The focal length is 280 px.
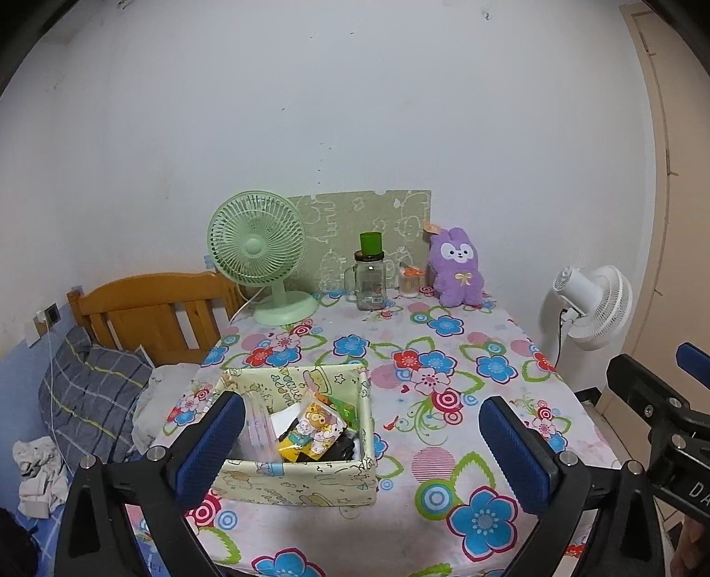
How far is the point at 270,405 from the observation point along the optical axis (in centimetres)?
36.4

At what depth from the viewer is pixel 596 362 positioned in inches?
38.20

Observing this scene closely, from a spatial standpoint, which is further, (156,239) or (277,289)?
(156,239)

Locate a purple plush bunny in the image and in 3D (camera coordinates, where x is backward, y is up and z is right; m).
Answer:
(458, 268), at (-0.683, 0.052, 0.260)

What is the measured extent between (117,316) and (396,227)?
43.28 inches

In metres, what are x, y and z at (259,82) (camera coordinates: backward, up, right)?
(-0.600, 0.581, -0.264)

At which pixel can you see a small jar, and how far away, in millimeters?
[409,283], 746 millimeters

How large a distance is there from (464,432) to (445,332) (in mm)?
272

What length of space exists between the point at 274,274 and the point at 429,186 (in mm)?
470

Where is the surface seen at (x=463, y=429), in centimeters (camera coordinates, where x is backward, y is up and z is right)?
(-34.2, -19.6, 15.3)

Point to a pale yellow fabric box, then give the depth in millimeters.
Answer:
[303, 475], 217 millimeters

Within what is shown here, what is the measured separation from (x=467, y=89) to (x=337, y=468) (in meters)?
0.89

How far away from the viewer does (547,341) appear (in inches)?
35.91

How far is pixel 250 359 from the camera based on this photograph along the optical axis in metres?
0.54

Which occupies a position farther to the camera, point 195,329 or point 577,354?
point 577,354

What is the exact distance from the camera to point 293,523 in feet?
0.75

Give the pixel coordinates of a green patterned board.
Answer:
[357,230]

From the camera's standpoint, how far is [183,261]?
2.600ft

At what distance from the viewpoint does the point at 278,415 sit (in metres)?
0.32

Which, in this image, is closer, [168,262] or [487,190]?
[487,190]

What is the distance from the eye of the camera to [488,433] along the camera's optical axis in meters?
0.09

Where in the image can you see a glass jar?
(369, 286)

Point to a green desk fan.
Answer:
(261, 253)
